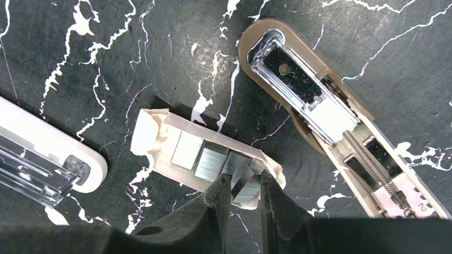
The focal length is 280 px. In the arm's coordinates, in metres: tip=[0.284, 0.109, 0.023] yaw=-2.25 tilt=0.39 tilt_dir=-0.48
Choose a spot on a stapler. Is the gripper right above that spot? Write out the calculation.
Stapler: pixel (40, 162)
Where the gripper would land: (244, 176)
Gap right in the picture ≈ -0.106 m
Gap up in the picture ≈ 0.011 m
Picture right, in the arm's axes = (cos(yaw), sin(yaw)) = (cos(-2.25), sin(-2.25)) = (-0.628, -0.778)
Picture up, in the arm's axes = (-sin(yaw), cos(yaw)) = (0.778, -0.628)
Move = gap right * picture right + gap up * picture up = -0.106 * (-0.628, -0.778) + 0.011 * (0.778, -0.628) = (0.075, 0.076) m
Goal = tip + move = (0.284, 0.109) + (0.075, 0.076) = (0.359, 0.185) m
Length of the move = sqrt(0.075^2 + 0.076^2) = 0.107 m
Lined up (within 0.02 m)? 0.107 >= 0.02, so no
